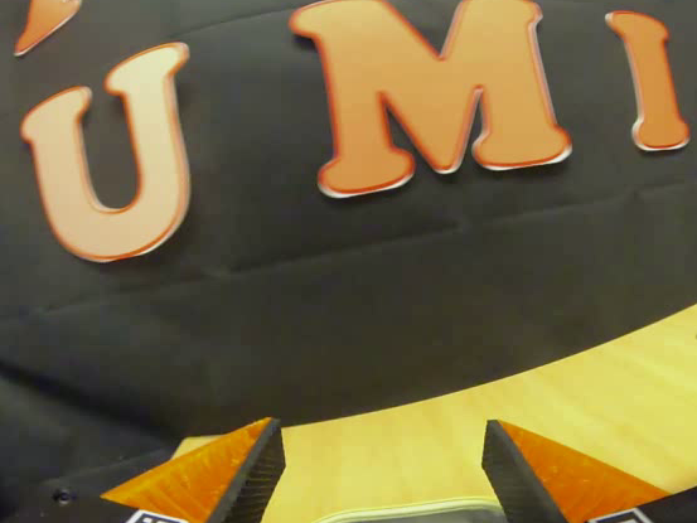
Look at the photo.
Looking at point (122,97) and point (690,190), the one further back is point (690,190).
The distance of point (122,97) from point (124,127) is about 55 millimeters.
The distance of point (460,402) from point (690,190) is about 683 millimeters.
